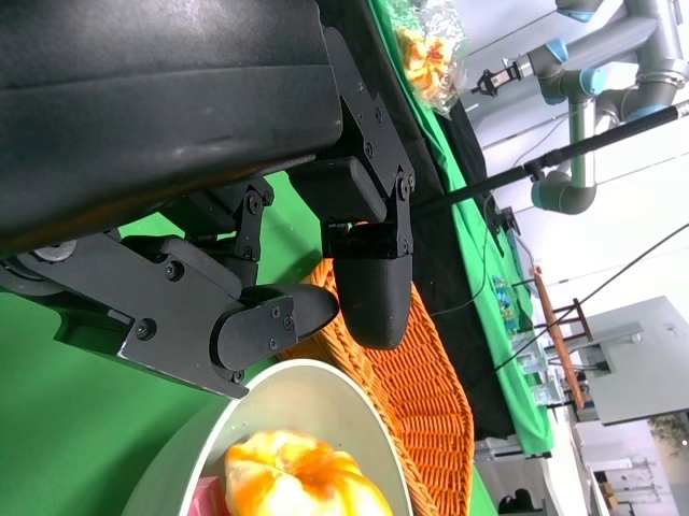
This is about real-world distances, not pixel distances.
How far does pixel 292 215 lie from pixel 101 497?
0.30 m

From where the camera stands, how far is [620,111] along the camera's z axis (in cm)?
136.7

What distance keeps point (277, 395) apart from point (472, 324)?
28.02 inches

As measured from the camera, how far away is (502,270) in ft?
3.51

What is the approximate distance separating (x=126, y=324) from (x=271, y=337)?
40mm

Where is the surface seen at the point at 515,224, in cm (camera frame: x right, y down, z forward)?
(63.9, -13.7, 165.4)

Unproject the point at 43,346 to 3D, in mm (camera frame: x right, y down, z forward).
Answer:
(-159, 45, 214)

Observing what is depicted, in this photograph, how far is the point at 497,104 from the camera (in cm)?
143.4

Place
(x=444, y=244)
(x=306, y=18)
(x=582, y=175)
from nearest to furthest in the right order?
(x=306, y=18) → (x=444, y=244) → (x=582, y=175)

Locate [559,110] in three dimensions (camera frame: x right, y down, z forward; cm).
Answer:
(78.5, -56.5, 158.8)

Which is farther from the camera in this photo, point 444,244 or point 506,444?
point 506,444

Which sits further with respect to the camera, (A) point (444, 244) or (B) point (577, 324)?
(B) point (577, 324)

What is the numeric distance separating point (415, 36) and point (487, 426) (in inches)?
34.46

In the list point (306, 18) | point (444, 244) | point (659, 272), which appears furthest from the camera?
point (659, 272)

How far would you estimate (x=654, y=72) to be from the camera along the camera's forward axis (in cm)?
129.0

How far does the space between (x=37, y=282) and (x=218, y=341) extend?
0.04 metres

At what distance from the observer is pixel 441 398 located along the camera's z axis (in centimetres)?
49.7

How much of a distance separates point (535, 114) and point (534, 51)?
1.594 feet

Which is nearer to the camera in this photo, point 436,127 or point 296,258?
point 296,258

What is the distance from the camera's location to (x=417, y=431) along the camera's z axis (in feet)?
1.59

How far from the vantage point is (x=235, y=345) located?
3.91 inches

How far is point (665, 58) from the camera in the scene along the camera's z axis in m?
1.27

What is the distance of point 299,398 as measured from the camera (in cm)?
28.5
